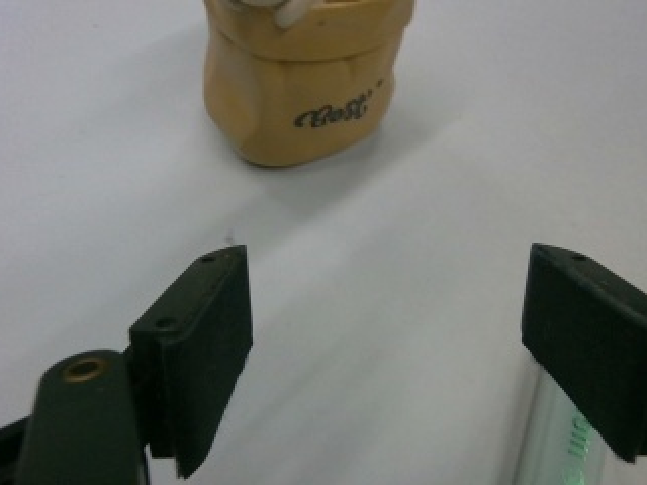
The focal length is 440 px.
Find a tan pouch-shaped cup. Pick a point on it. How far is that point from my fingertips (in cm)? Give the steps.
Where the fingertips would meet: pixel (393, 267), depth ≈ 11.2 cm
Tan pouch-shaped cup: pixel (298, 79), depth ≈ 15.5 cm
Forward = object depth - fingertip depth = 15.5 - 11.2 = 4.3 cm
Right of the fingertips ≈ -3.0 cm
Down from the fingertips ≈ -6.4 cm
Distance = √(forward² + right² + down²) = √(4.3² + (-3.0)² + (-6.4)²) = 8.3 cm
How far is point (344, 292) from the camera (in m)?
0.176
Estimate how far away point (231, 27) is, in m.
0.144
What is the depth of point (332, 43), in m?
0.143
